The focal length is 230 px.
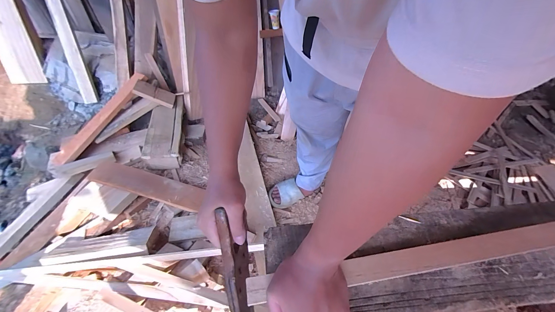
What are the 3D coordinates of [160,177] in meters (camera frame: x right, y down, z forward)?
(-0.574, 0.103, 1.145)

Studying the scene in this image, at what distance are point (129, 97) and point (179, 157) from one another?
0.531m

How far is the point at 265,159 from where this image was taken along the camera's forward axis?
1286 mm

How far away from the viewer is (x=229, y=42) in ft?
1.168

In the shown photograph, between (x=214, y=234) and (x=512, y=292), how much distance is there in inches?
18.24

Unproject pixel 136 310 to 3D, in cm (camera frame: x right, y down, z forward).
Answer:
(-41.9, 45.8, 69.2)

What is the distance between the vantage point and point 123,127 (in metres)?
1.320

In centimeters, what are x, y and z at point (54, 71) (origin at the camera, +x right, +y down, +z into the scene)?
(-140.1, -53.2, 146.9)

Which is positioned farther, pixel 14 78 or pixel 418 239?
pixel 14 78

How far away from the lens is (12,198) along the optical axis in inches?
51.16

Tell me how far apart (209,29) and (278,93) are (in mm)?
1285

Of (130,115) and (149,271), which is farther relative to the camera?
(130,115)

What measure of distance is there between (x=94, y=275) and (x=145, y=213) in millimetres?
272

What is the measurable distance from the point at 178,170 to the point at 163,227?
313 millimetres

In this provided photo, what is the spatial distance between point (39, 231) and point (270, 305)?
124.3cm

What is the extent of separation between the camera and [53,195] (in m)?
1.147

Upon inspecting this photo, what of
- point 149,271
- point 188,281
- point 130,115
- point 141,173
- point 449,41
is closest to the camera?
point 449,41

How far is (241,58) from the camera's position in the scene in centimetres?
37.3

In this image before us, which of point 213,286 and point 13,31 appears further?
point 13,31

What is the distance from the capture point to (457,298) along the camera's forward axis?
0.351 meters

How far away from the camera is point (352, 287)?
361 millimetres

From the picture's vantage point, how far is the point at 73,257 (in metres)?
0.838

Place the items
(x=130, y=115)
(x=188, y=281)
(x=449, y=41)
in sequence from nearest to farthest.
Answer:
(x=449, y=41)
(x=188, y=281)
(x=130, y=115)
